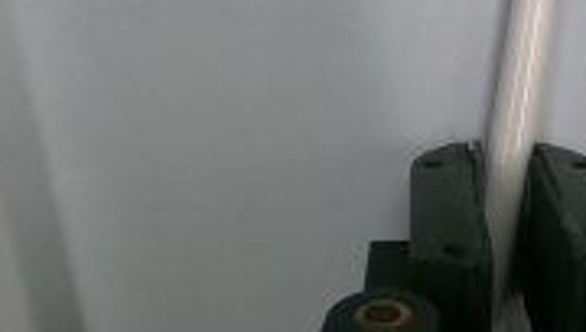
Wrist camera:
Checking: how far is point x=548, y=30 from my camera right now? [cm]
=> 10.3
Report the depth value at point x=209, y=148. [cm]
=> 12.0
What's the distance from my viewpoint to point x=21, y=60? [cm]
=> 12.7
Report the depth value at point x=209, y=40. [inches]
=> 4.6
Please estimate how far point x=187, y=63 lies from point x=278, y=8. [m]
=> 0.017
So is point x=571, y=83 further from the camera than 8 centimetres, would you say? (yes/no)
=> Yes.
